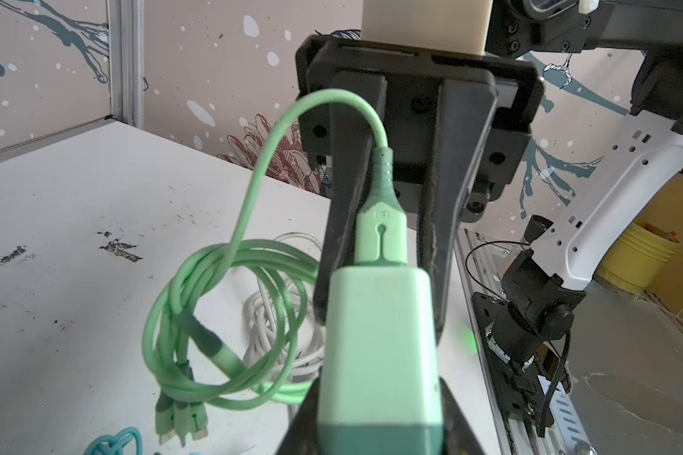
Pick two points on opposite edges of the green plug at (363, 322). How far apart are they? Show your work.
Real size ≈ 2.5 cm
Opposite edges: (326, 322), (433, 322)
Size in pixels = 433 − 326 = 107 px
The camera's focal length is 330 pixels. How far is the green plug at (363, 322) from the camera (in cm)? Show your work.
Distance from the camera = focal length × real size / size in pixels = 330 × 2.5 / 107 = 7.7 cm
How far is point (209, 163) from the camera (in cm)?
62.4
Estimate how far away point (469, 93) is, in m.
0.116
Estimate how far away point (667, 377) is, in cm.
56.3
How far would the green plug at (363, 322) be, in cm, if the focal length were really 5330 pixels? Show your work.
Distance from the camera = focal length × real size / size in pixels = 5330 × 2.5 / 107 = 124.5 cm
